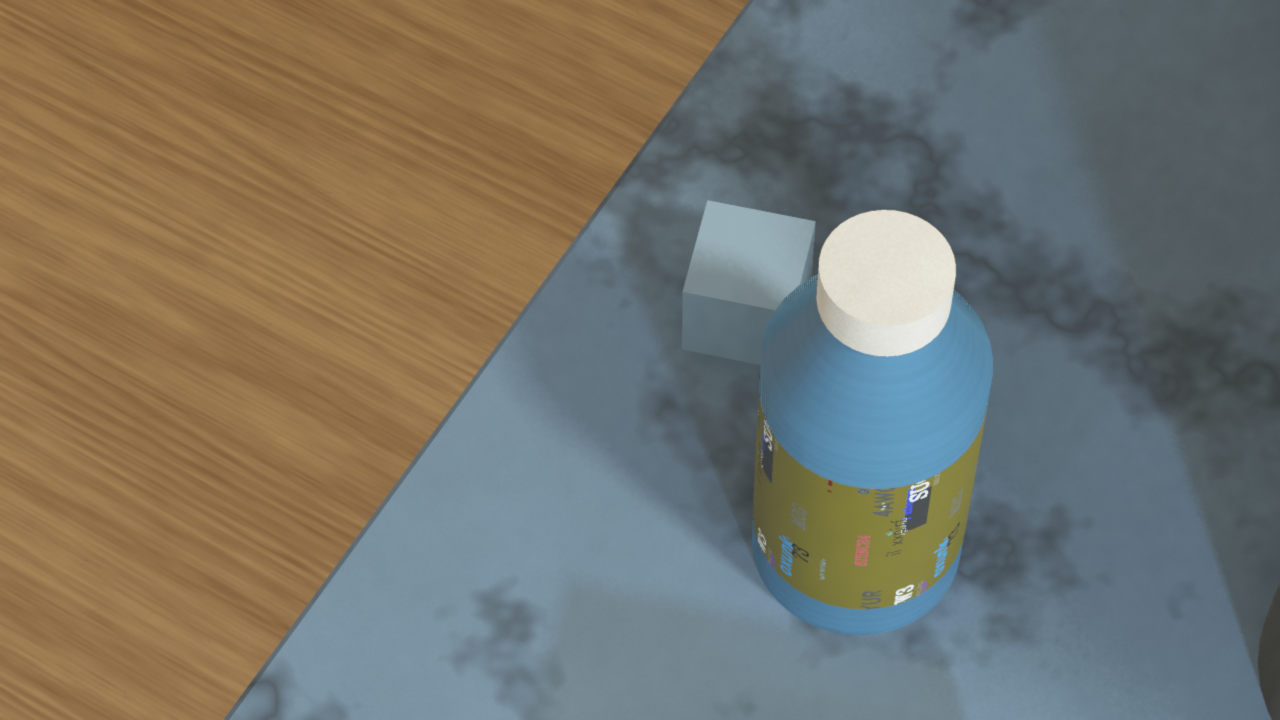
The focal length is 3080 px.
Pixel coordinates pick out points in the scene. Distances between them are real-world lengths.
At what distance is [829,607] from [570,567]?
0.069 meters

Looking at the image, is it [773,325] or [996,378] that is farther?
[996,378]

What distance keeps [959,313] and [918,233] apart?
27 millimetres

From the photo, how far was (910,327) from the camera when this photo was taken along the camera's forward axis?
2.197 feet

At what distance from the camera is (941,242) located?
26.71 inches

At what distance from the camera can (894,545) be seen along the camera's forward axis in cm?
73.3

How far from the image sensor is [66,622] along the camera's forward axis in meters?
1.576

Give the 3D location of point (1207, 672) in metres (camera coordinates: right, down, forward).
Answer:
(0.142, 0.078, 0.768)

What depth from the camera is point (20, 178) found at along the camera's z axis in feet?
5.630

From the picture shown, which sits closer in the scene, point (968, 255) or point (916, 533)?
point (916, 533)

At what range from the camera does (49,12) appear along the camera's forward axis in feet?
5.822

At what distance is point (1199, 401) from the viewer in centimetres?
80.8

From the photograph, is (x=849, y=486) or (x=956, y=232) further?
(x=956, y=232)

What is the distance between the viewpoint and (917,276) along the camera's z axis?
674mm

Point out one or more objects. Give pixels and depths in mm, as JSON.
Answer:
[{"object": "block", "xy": [741, 278], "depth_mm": 794}]

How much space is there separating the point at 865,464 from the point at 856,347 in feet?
0.107

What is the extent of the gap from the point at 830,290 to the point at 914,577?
0.108 meters

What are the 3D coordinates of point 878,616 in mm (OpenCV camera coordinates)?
(59, 64, 766)
